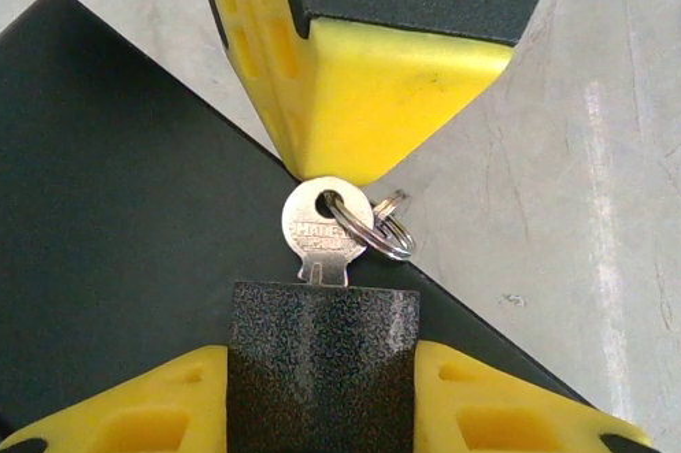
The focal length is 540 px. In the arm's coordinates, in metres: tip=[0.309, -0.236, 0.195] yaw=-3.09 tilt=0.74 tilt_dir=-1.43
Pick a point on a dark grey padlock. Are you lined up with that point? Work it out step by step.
Dark grey padlock: pixel (322, 357)
Where the gripper would land if lowered vertically: (321, 380)
Gap right in the picture ≈ 0.001 m
Gap up in the picture ≈ 0.004 m
Picture right, in the arm's axes = (cos(yaw), sin(yaw)) = (cos(-3.09), sin(-3.09)) = (-0.999, -0.052)
Picture up, in the arm's axes = (-sin(yaw), cos(yaw)) = (0.052, -0.999)
Move = gap right × picture right + gap up × picture up = 0.001 × (-0.999, -0.052) + 0.004 × (0.052, -0.999) = (-0.001, -0.004) m
New position = tip + move = (0.309, -0.236) + (-0.001, -0.004) = (0.308, -0.240) m
Distance to move = √((-0.001)² + (-0.004)²) = 0.004 m
Lined up (within 0.02 m)? 0.004 < 0.02, so yes
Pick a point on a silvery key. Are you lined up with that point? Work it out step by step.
Silvery key: pixel (322, 226)
Where the gripper would land if lowered vertically: (321, 380)
Gap right in the picture ≈ 0.001 m
Gap up in the picture ≈ 0.027 m
Picture right, in the arm's axes = (cos(yaw), sin(yaw)) = (cos(-3.09), sin(-3.09)) = (-0.999, -0.052)
Picture up, in the arm's axes = (-sin(yaw), cos(yaw)) = (0.052, -0.999)
Move = gap right × picture right + gap up × picture up = 0.001 × (-0.999, -0.052) + 0.027 × (0.052, -0.999) = (0.000, -0.027) m
New position = tip + move = (0.309, -0.236) + (0.000, -0.027) = (0.309, -0.263) m
Distance to move = √(0.000² + (-0.027)²) = 0.027 m
Lined up (within 0.02 m)? 0.027 ≥ 0.02, so no
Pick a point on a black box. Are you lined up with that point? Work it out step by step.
Black box: pixel (66, 244)
Where the gripper would land if lowered vertically: (321, 380)
Gap right in the picture ≈ -0.049 m
Gap up in the picture ≈ 0.025 m
Picture right, in the arm's axes = (cos(yaw), sin(yaw)) = (cos(-3.09), sin(-3.09)) = (-0.999, -0.052)
Picture up, in the arm's axes = (-sin(yaw), cos(yaw)) = (0.052, -0.999)
Move = gap right × picture right + gap up × picture up = -0.049 × (-0.999, -0.052) + 0.025 × (0.052, -0.999) = (0.050, -0.022) m
New position = tip + move = (0.309, -0.236) + (0.050, -0.022) = (0.359, -0.258) m
Distance to move = √(0.050² + (-0.022)²) = 0.055 m
Lined up (within 0.02 m)? 0.055 ≥ 0.02, so no
